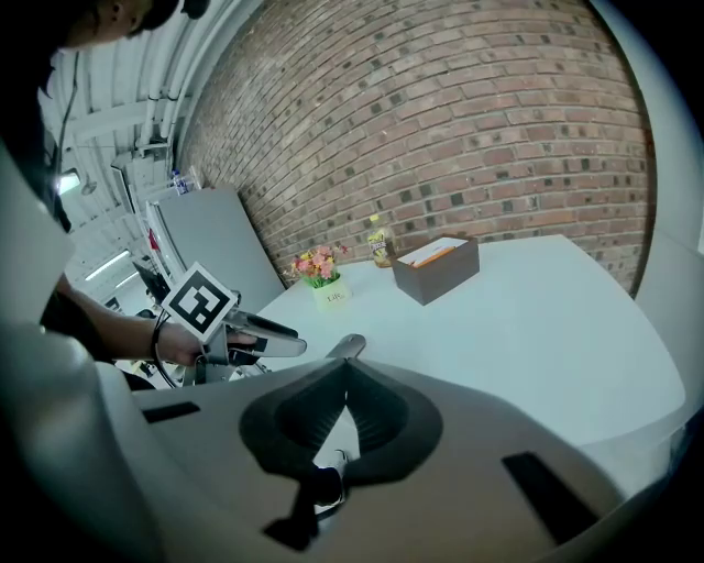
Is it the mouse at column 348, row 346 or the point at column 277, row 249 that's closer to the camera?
The mouse at column 348, row 346.
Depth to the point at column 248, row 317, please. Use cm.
23.4 centimetres.
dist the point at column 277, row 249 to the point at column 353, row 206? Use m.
0.664 metres.
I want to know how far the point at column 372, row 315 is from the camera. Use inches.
16.5 inches.
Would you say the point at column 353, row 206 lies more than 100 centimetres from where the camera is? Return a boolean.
False
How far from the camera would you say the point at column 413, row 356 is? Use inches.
10.5 inches.
